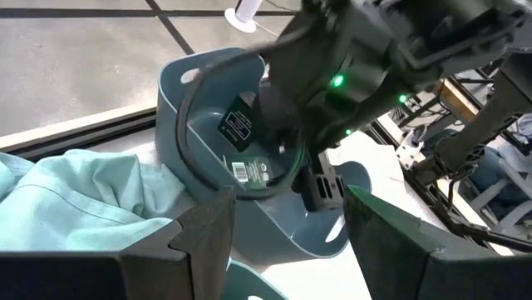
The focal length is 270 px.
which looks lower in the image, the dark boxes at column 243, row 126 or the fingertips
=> The fingertips
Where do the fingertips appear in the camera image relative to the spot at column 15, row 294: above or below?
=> Above
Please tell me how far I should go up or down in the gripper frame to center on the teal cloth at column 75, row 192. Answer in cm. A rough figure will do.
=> 7 centimeters down
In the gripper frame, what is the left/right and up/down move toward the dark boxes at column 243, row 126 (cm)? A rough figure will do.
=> 5 centimeters to the left; 5 centimeters down
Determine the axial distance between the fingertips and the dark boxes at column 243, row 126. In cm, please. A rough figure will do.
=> 30 centimeters
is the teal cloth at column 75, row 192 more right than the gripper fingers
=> Nope
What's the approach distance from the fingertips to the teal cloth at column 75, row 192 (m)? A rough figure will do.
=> 0.13 meters
